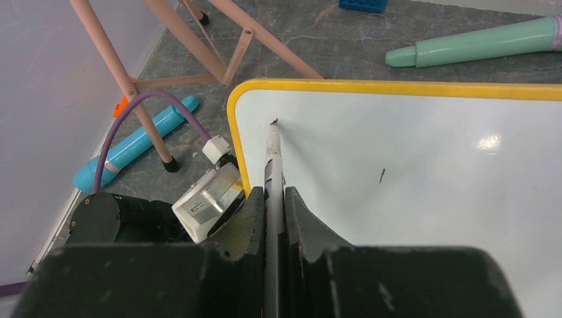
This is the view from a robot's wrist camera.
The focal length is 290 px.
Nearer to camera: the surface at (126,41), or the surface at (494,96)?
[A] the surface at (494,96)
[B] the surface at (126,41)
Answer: A
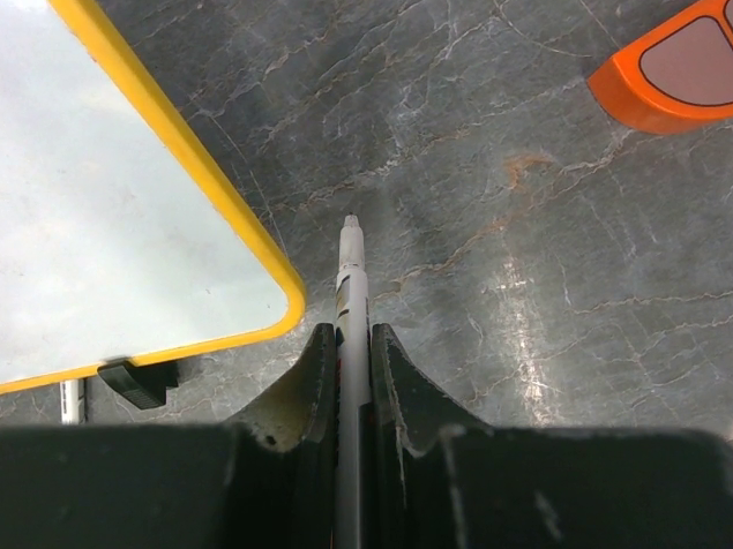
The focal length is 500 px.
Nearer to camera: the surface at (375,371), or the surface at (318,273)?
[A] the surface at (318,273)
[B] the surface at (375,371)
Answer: B
